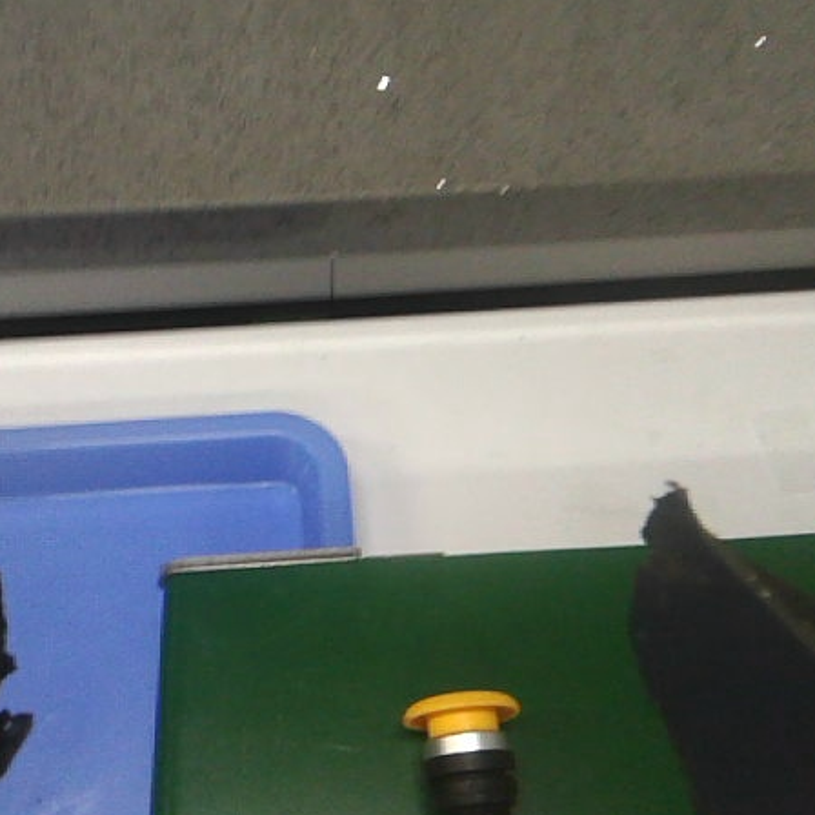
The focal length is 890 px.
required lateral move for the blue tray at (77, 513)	Left.
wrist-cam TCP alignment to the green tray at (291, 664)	Left by 0.7 centimeters / down by 13.4 centimeters.
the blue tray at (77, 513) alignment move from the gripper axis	Left by 11.4 centimeters / down by 13.6 centimeters.
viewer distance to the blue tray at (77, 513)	44.0 centimeters.
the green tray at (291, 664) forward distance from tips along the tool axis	17.5 centimeters.
